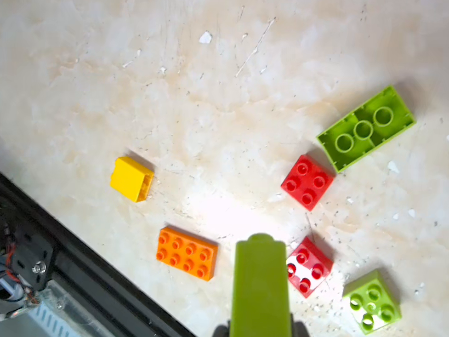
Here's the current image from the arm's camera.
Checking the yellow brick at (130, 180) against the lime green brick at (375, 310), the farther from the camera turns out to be the yellow brick.
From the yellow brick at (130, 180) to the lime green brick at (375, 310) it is 0.254 m.
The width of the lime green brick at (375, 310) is 0.032 m.
